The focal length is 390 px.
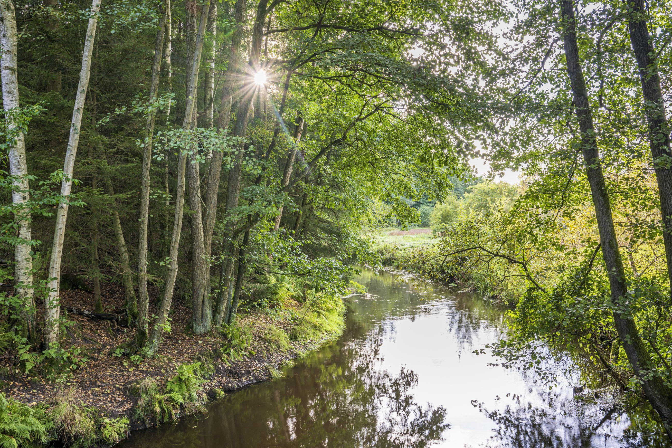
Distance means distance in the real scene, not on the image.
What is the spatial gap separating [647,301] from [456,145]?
3.82m

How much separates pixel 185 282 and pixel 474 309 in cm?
1218

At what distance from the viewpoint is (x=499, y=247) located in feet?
23.8

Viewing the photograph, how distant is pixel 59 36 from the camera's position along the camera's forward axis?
7653mm

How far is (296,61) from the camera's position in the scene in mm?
8521

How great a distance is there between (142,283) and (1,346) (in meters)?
2.35

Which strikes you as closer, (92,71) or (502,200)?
(92,71)

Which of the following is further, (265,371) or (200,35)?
(265,371)

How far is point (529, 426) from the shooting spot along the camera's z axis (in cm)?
758

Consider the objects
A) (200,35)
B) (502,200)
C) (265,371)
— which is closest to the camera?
(200,35)

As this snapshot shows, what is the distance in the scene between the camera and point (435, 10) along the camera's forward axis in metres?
7.14

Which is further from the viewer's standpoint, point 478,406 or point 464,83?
point 478,406

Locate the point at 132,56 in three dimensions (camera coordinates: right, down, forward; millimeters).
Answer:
(-4248, -3505, 8304)

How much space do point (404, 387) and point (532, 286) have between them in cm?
408

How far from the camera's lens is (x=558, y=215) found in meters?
7.06

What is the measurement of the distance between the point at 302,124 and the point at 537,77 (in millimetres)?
7632

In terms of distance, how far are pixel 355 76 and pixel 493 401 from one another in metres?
7.94

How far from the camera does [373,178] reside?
1041 cm

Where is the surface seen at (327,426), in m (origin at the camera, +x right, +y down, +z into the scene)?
(-0.15, 3.99, 7.65)

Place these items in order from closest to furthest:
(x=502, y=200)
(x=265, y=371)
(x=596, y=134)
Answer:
(x=596, y=134) < (x=265, y=371) < (x=502, y=200)

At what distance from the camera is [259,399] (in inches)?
339

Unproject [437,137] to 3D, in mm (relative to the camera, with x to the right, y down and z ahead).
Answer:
(2118, -1808, 7999)

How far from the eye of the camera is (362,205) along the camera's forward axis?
10915 millimetres
